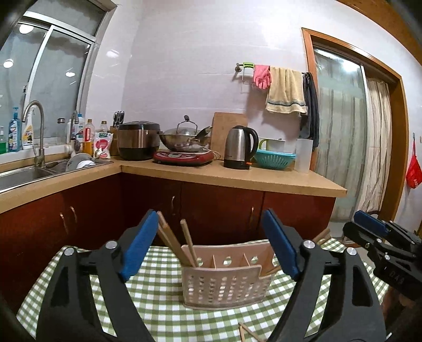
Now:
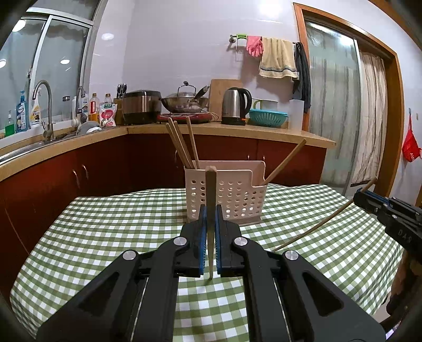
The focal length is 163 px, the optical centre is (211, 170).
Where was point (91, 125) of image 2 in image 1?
[83, 157]
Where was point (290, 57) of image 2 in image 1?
[299, 89]
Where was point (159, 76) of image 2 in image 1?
[159, 105]
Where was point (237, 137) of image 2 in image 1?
[242, 188]
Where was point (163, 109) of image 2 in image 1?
[161, 144]
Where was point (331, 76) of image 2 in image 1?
[338, 107]
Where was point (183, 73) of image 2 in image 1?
[185, 103]
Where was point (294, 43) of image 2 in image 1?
[303, 74]
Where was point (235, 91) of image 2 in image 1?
[240, 130]
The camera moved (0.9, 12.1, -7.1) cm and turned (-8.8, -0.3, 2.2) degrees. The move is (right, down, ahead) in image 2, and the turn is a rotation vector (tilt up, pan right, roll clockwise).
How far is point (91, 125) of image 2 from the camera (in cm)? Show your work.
Same point in image 1: (83, 157)
Lens distortion: too large to triangulate
Depth ≈ 73.2 cm
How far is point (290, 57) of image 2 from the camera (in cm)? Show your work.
Same point in image 1: (299, 89)
Lens distortion: too large to triangulate
Depth ≈ 90.6 cm
